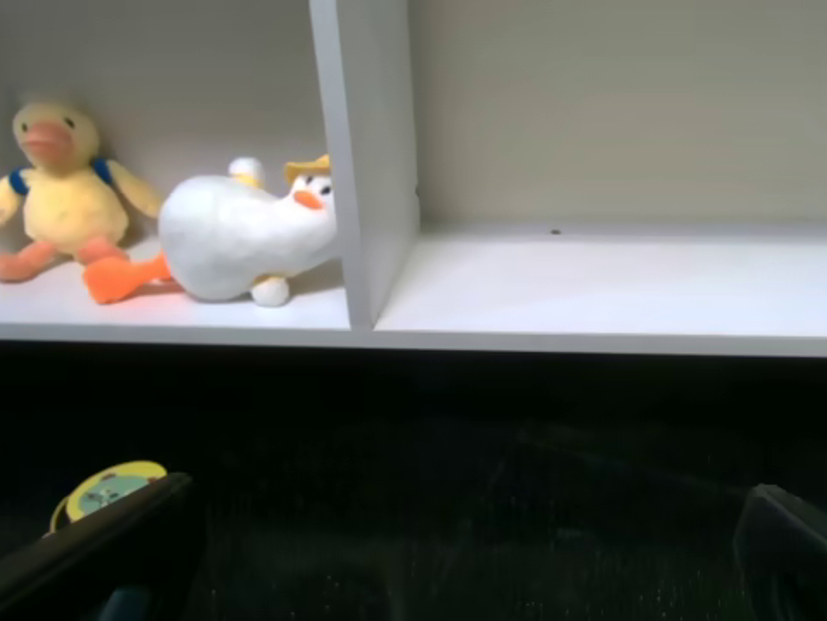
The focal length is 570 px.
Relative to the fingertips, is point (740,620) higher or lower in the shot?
In the shot, point (740,620) appears lower than the fingertips.
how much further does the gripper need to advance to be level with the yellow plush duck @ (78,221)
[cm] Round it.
Around 31cm to go.
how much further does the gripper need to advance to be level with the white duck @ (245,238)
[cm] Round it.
Around 24cm to go.
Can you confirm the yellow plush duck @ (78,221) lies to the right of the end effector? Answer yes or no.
No.
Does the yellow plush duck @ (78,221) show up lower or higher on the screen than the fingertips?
In the shot, the yellow plush duck @ (78,221) appears higher than the fingertips.
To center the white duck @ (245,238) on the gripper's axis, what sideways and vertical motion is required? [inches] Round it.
You'd move 5in left and 2in down.
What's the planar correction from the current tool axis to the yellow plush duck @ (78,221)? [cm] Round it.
You'd move 29cm left and 6cm down.
